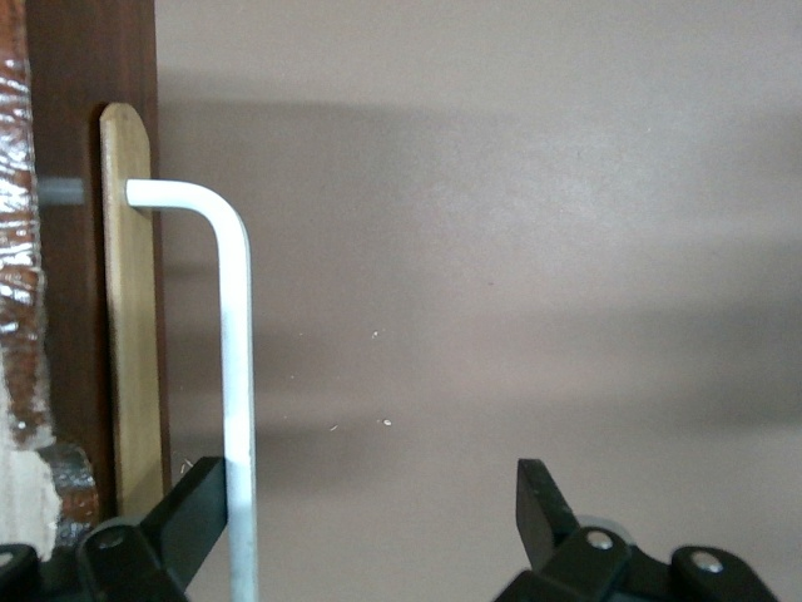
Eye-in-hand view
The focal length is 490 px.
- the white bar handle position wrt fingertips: Left 2.4 inches, then up 3.8 inches, then back 0.8 inches.
